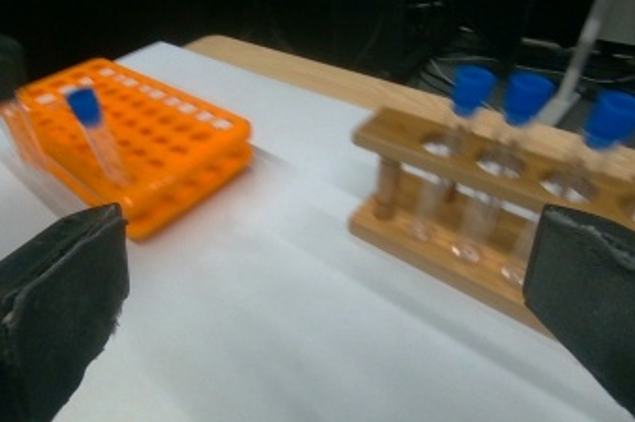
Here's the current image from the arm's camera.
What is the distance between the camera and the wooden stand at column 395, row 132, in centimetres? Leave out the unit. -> 22.6
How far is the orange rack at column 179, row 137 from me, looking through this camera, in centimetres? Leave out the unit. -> 31.2
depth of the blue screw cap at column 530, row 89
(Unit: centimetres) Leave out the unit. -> 17.3
